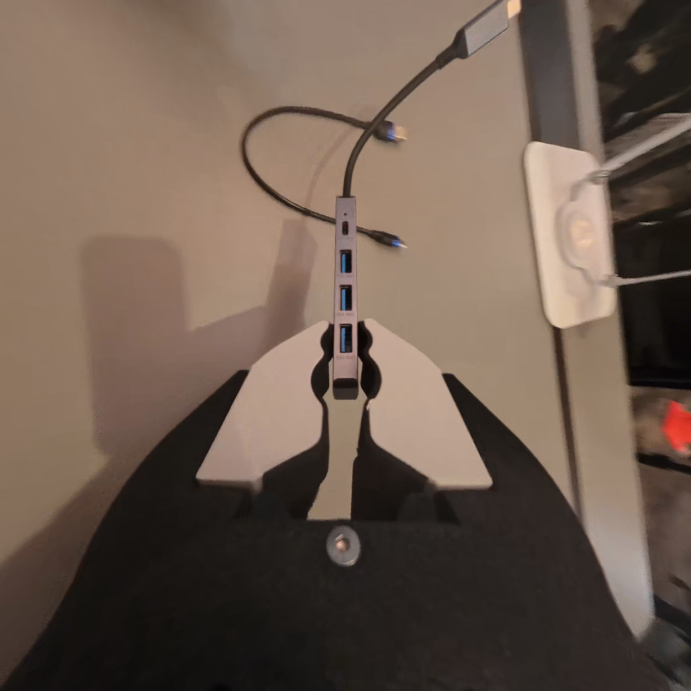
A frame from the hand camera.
Q: the spot at pixel column 674, row 345 or the spot at pixel column 475, row 498 nearer to camera
Reply in plain English.
A: When the spot at pixel column 674, row 345 and the spot at pixel column 475, row 498 are compared by distance to the camera, the closer is the spot at pixel column 475, row 498.
Q: From this vantage point, how far off is the spot at pixel column 618, row 531 (cm)? Reply in plain English.
A: Measured from the camera, the spot at pixel column 618, row 531 is 41.8 cm away.
Q: Which one's nearer, the spot at pixel column 615, row 90 or the spot at pixel column 587, row 434? Reply in plain English.
A: Between the spot at pixel column 615, row 90 and the spot at pixel column 587, row 434, the one that comes first in depth is the spot at pixel column 587, row 434.
